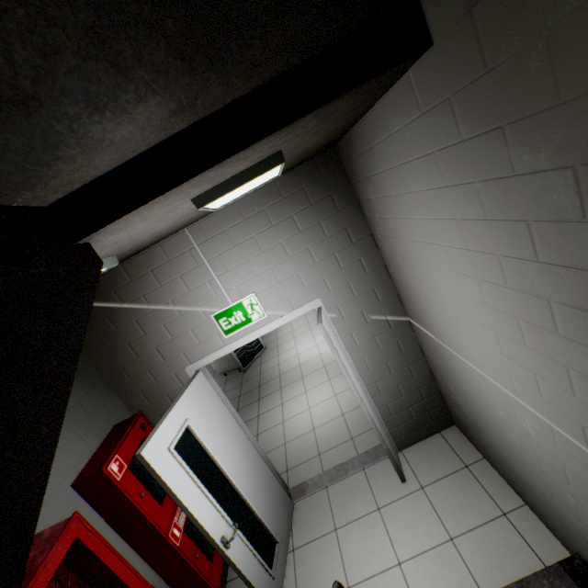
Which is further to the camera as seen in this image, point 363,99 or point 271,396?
point 271,396

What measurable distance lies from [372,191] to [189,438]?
2561mm

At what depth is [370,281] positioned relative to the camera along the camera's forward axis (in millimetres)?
2936

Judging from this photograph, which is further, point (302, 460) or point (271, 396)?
point (271, 396)

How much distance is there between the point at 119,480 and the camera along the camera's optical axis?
2.21 metres

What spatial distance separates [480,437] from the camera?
2.80m

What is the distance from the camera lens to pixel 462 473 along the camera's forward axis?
9.73 feet

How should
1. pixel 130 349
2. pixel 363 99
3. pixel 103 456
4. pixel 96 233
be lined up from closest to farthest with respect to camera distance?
pixel 96 233
pixel 363 99
pixel 103 456
pixel 130 349

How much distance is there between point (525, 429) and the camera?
1.85m

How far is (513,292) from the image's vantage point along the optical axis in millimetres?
1306

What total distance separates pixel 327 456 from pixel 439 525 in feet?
5.08

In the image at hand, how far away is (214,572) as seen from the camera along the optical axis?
8.66 ft

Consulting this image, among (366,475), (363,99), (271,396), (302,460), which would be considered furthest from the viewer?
(271,396)

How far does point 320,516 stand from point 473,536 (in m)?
1.52

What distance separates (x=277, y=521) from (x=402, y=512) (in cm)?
130

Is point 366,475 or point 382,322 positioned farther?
point 366,475

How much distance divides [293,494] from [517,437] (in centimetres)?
272

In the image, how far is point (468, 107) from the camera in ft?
3.42

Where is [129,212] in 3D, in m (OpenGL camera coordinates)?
(-0.62, 0.30, -1.10)

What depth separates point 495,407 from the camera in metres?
2.11

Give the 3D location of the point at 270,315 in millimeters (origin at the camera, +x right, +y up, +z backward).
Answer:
(-234, -216, -2936)

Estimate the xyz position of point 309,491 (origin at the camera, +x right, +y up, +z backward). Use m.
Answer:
(0.19, -2.42, -3.60)

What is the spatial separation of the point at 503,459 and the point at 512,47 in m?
2.94
